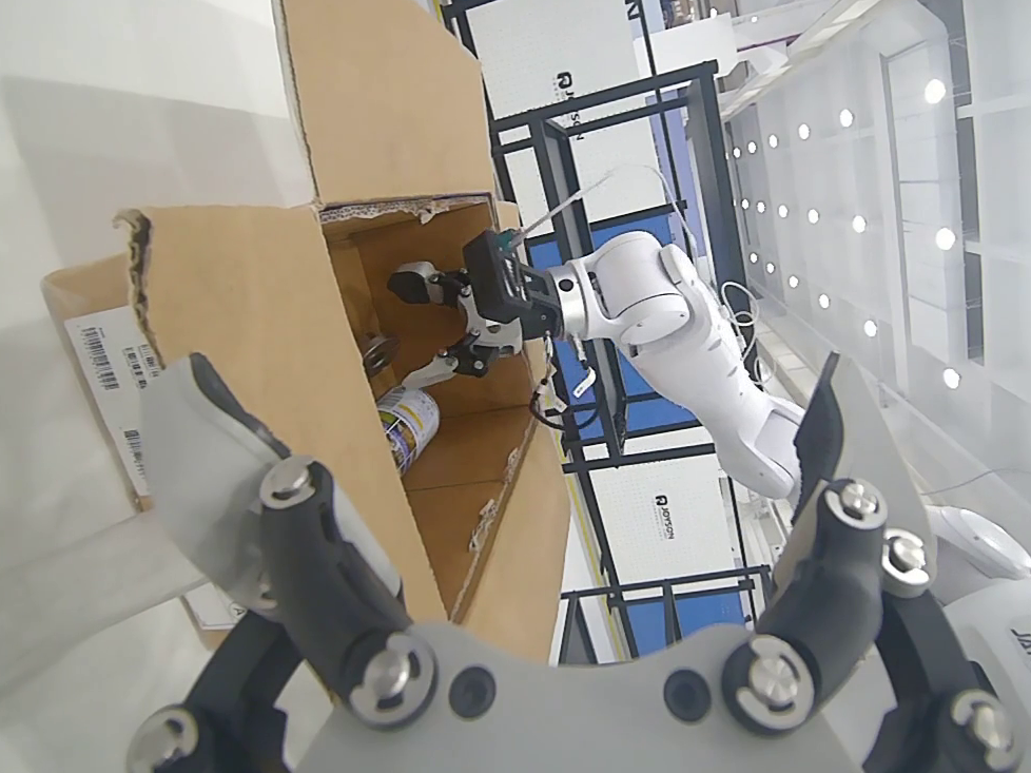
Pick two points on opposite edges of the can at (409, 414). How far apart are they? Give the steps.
Real span ≈ 6.2 cm
Opposite edges: (400, 387), (421, 450)
Span in the image = sqrt((421 - 400)^2 + (450 - 387)^2) = 66 px
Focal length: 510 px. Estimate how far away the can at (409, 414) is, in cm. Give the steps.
Depth = focal length * real span / span in the image = 510 * 6.2 / 66 = 47.9 cm
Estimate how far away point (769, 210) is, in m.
6.661
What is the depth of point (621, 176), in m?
3.063
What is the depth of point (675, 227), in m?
3.136
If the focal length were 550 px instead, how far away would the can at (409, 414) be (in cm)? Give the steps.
Depth = focal length * real span / span in the image = 550 * 6.2 / 66 = 51.7 cm
